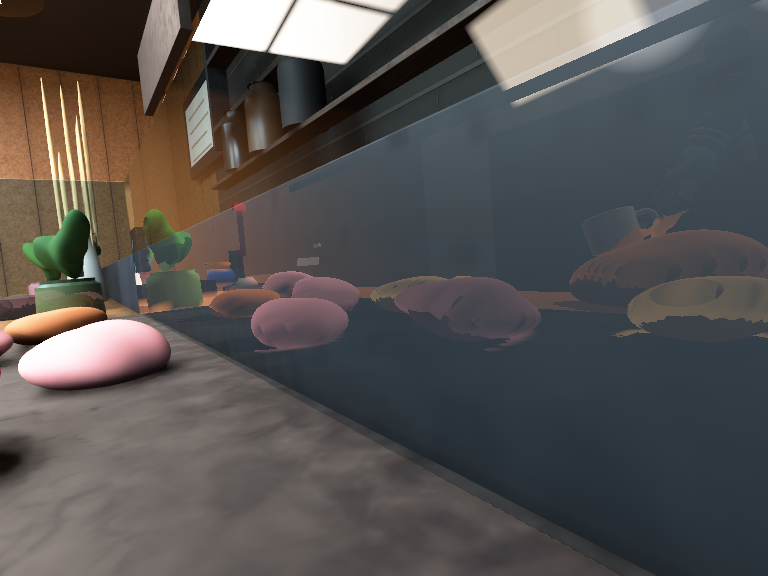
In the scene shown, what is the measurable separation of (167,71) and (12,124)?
12.164 feet

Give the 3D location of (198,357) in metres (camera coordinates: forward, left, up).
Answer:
(0.592, 0.250, -0.094)

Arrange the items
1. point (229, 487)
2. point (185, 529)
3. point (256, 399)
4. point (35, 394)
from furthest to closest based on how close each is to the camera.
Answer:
point (35, 394)
point (256, 399)
point (229, 487)
point (185, 529)

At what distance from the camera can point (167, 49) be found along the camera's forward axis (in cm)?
166.7

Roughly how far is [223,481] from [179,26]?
5.562ft

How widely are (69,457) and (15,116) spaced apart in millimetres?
5477

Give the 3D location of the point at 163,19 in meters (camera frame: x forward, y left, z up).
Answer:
(1.667, 0.836, 1.018)

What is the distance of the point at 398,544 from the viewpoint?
17.8 centimetres

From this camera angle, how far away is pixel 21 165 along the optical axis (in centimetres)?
427.9

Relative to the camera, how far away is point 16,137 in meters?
4.254

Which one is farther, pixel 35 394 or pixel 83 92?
pixel 83 92

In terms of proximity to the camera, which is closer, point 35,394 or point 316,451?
point 316,451

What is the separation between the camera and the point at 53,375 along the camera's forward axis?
45.3cm

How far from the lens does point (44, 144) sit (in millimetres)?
4377

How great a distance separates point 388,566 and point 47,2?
183.85 inches

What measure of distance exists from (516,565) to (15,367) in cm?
73.8

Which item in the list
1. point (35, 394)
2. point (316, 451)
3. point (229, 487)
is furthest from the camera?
point (35, 394)

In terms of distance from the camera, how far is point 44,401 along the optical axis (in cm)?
43.5

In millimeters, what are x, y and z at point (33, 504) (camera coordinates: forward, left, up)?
(234, 186, -115)

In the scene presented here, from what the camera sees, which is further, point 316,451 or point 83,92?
point 83,92

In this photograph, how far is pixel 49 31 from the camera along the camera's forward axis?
373.1 cm

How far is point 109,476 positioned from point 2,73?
5668 millimetres

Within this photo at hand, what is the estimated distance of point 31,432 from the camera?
347 mm
